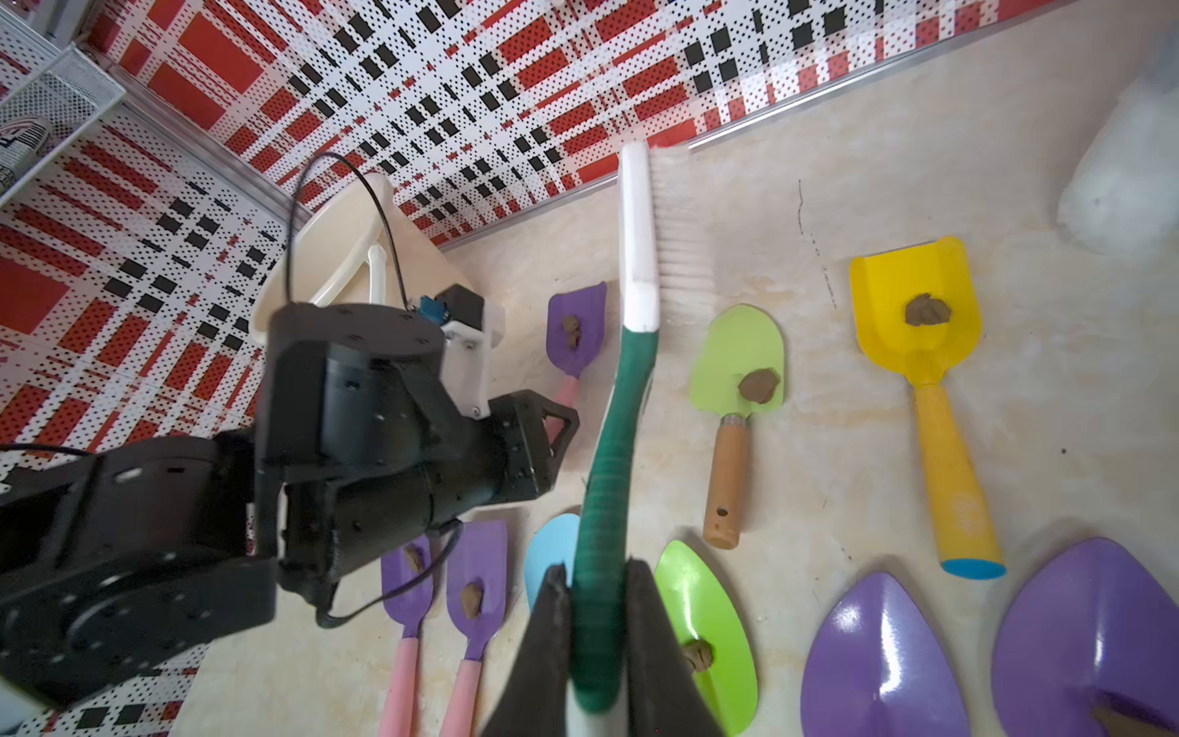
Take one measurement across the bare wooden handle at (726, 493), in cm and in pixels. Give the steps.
Actual size ≈ 9.2 cm
Edge pixels: (719, 547), (737, 414)
Size in pixels = sqrt((737 - 719)^2 + (547 - 414)^2) = 134 px
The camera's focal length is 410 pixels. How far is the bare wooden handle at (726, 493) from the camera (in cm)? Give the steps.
Depth = focal length * actual size / size in pixels = 410 * 9.2 / 134 = 28.1 cm
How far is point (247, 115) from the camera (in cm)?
59.3
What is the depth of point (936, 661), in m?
0.206
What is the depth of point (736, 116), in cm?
52.3
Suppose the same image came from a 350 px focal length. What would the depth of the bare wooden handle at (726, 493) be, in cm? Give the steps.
Depth = focal length * actual size / size in pixels = 350 * 9.2 / 134 = 24.0 cm
